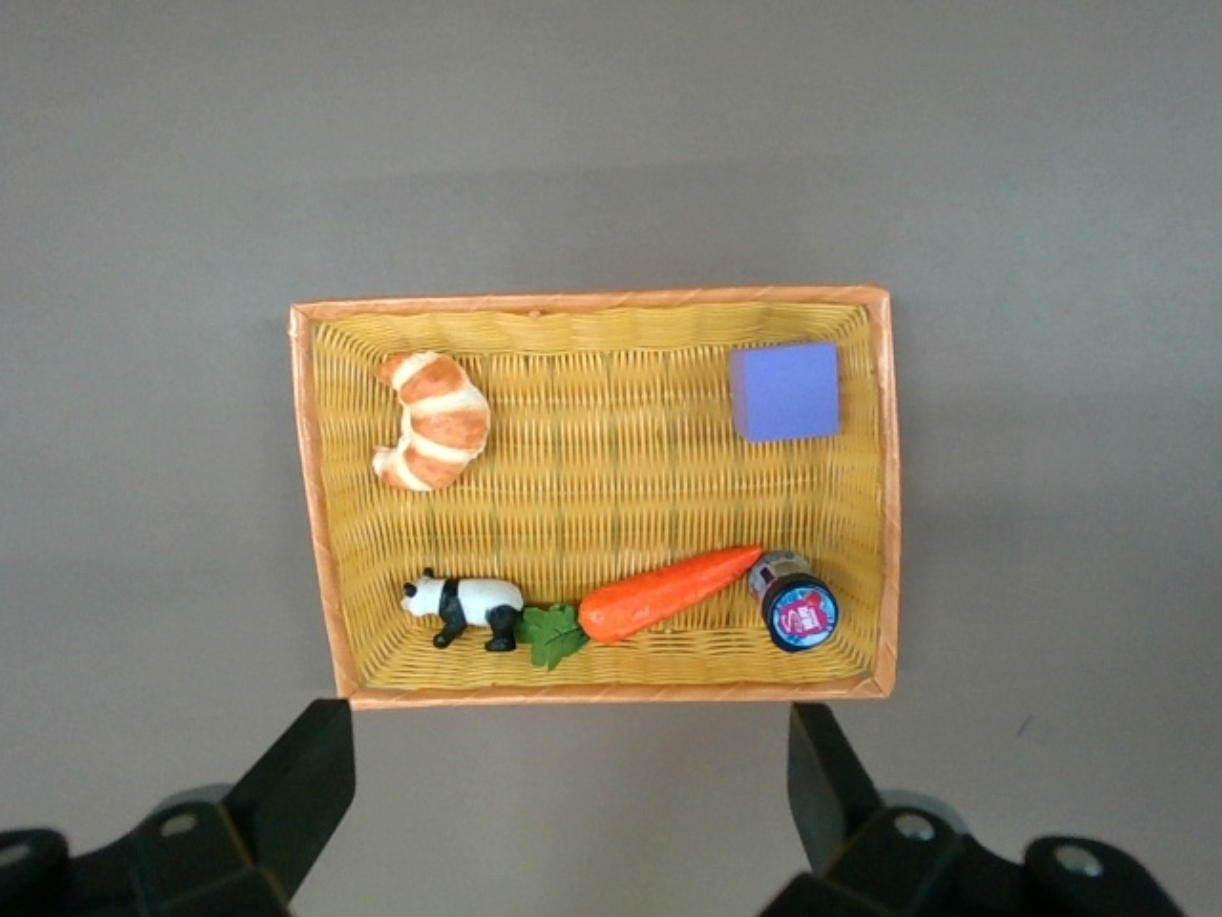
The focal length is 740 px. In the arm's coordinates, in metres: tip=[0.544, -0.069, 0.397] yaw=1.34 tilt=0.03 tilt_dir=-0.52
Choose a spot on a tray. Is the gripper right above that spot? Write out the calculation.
Tray: at (316, 497)
Spot straight below the gripper: (608, 488)
Error right in the picture ~ -0.197 m
Error up in the picture ~ 0.007 m
Picture right, in the arm's axes = (cos(yaw), sin(yaw)) = (cos(1.34), sin(1.34)) = (0.229, 0.973)
Picture up, in the arm's axes = (-sin(yaw), cos(yaw)) = (-0.973, 0.229)
Move = error right * picture right + error up * picture up = -0.197 * (0.229, 0.973) + 0.007 * (-0.973, 0.229) = (-0.052, -0.190) m
Goal = tip + move = (0.544, -0.069) + (-0.052, -0.190) = (0.492, -0.259) m
Length of the move = sqrt((-0.052)**2 + (-0.190)**2) = 0.197 m
Lined up (within 0.02 m)? 0.197 >= 0.02, so no
